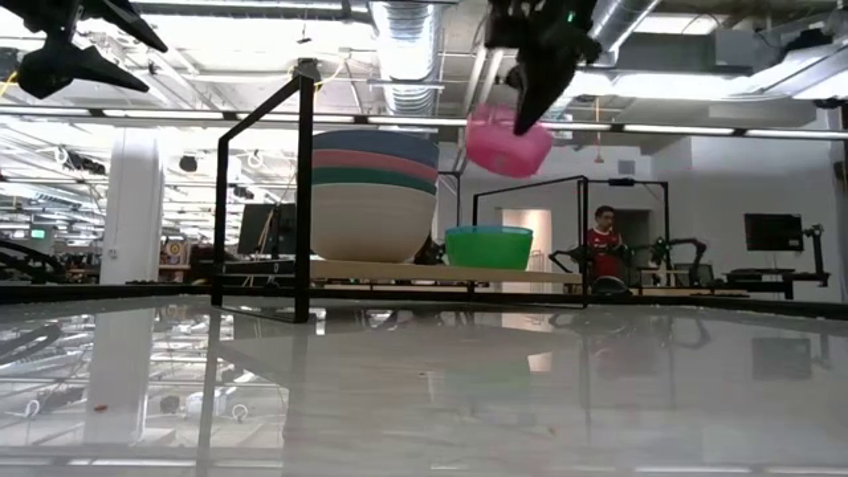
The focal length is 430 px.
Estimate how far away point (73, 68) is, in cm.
44.6
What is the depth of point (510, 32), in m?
0.48
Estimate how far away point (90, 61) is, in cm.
46.0
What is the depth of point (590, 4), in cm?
48.4
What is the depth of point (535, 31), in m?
0.48
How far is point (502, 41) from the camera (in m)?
0.51
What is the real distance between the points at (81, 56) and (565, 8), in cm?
52.3
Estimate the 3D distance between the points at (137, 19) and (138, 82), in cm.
6.8
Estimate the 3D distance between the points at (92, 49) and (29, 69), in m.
0.06
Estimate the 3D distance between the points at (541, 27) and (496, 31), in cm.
4.9
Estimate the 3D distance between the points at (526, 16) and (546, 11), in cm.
3.5
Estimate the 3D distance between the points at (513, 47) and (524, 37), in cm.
3.3
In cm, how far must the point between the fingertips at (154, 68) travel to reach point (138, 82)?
2.6
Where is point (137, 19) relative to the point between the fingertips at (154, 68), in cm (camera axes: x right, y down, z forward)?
0.2, -3.8, -3.1
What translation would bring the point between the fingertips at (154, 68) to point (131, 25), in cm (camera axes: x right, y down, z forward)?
0.4, -2.6, -4.2
